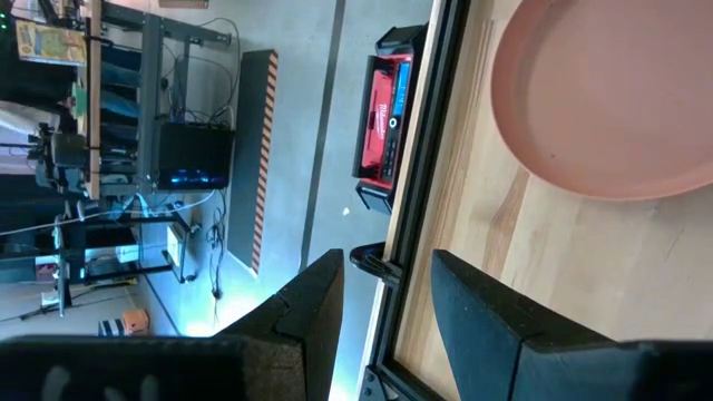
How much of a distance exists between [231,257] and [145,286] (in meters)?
2.596

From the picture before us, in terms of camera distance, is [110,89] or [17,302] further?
[17,302]

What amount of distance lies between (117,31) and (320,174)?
2.015 metres

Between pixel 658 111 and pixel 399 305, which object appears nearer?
pixel 658 111

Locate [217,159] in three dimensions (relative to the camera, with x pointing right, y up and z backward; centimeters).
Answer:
(-108.4, 33.7, -276.9)

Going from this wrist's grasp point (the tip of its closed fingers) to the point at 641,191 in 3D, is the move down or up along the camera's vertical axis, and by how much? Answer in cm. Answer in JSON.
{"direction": "up", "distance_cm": 2.8}

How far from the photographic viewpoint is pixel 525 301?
0.237 feet

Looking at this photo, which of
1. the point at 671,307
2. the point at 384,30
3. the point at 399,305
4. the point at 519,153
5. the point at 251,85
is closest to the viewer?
the point at 671,307

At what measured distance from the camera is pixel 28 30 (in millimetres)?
2197

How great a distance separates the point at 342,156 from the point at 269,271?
1080mm

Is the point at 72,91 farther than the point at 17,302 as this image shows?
No

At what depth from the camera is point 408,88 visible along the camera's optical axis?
0.983m

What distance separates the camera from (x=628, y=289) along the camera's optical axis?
10.12 inches

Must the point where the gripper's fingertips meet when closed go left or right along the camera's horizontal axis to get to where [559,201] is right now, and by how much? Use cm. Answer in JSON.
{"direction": "right", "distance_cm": 15.2}

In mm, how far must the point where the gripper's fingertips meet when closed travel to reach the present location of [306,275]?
33

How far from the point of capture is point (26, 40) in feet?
7.204

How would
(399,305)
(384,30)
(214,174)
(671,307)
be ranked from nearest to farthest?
1. (671,307)
2. (399,305)
3. (384,30)
4. (214,174)

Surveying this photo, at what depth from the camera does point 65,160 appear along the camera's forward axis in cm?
241.6

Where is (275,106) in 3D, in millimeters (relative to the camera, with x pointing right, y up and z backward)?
(-535, 626, -2320)

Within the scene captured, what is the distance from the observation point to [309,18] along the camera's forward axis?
2.020 m

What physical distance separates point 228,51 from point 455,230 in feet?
9.583

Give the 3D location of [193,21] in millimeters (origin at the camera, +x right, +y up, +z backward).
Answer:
(-1531, 1683, -3306)

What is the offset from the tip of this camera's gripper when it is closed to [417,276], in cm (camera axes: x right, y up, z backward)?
(5.4, -6.2, -28.9)

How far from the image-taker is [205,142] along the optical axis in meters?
2.683

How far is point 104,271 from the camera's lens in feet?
11.806

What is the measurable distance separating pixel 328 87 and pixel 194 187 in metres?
1.447

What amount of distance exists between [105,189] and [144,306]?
2.700 m
